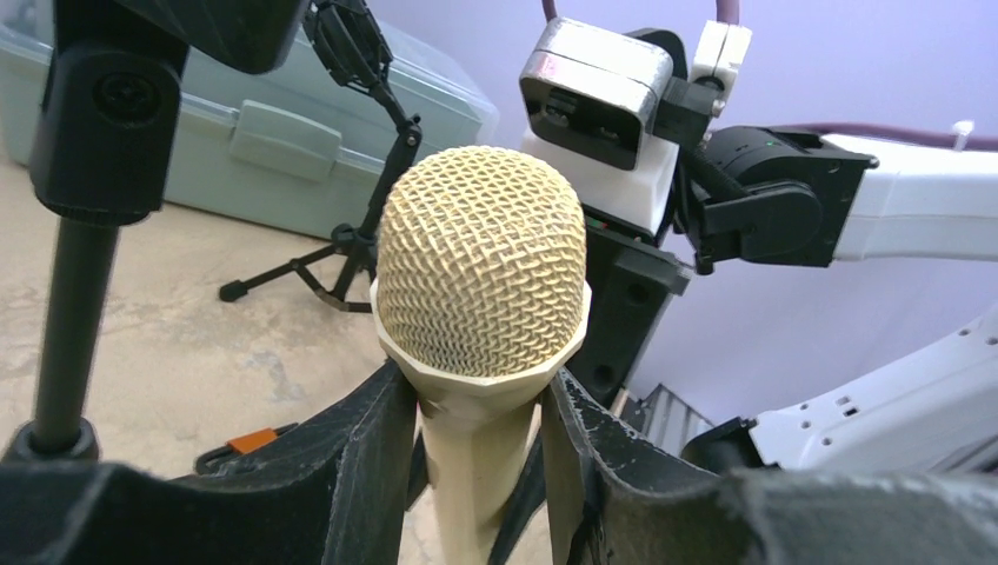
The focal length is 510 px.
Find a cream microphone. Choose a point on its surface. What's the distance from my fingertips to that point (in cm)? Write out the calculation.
Where the fingertips would meet: at (480, 369), depth ≈ 14.8 cm
Cream microphone: at (479, 288), depth ≈ 9.3 cm
Forward = object depth - fingertip depth = 9.3 - 14.8 = -5.5 cm
Right of the fingertips ≈ 0.3 cm
Down from the fingertips ≈ -2.4 cm
Total distance = sqrt(forward^2 + right^2 + down^2) = sqrt((-5.5)^2 + 0.3^2 + (-2.4)^2) = 6.0 cm
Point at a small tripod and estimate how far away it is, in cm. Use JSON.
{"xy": [341, 26], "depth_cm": 33.3}
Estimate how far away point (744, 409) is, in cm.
67.3
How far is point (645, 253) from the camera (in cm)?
17.8
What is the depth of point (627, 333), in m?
0.178
